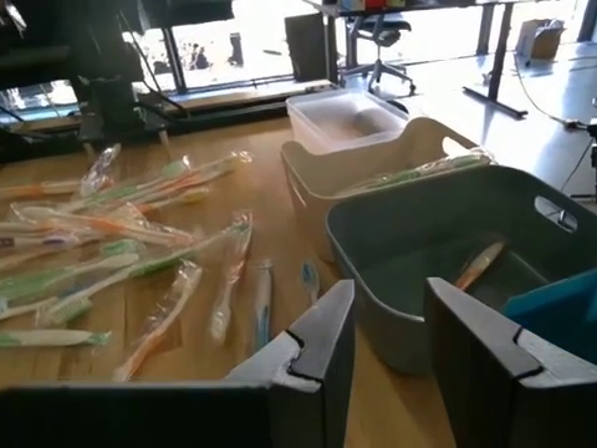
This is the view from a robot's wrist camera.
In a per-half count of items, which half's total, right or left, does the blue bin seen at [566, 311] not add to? Left.
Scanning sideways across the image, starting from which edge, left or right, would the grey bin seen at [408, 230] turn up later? Left.
